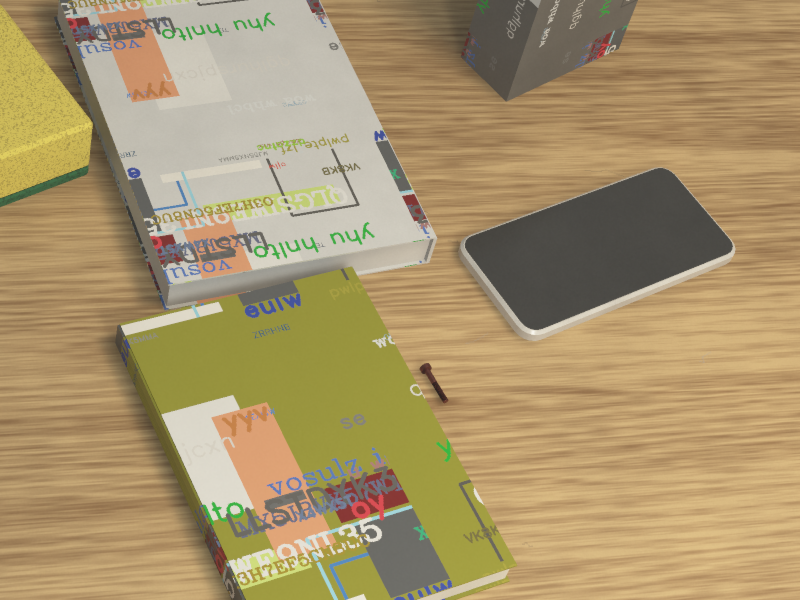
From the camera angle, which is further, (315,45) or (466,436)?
(315,45)

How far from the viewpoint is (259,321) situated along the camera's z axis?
877mm

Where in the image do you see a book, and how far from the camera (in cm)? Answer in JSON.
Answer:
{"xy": [310, 448], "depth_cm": 83.7}

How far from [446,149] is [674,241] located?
0.134m

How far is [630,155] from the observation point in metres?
1.021

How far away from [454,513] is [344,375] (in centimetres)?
8.8

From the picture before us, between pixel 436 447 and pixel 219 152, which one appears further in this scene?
pixel 219 152

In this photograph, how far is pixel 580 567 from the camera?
0.844m

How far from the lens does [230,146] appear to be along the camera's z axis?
3.072ft

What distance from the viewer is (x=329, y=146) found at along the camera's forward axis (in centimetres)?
95.0

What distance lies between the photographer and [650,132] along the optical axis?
1036mm

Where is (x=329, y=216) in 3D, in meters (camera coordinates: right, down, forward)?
(-0.036, -0.042, 0.920)

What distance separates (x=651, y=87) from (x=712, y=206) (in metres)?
0.092

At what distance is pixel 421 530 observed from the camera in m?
0.821

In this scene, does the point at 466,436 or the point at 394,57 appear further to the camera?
the point at 394,57

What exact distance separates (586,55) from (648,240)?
13.8cm

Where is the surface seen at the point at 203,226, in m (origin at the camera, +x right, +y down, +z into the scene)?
(-0.097, -0.036, 0.899)

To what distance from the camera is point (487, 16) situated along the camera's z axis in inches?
39.70
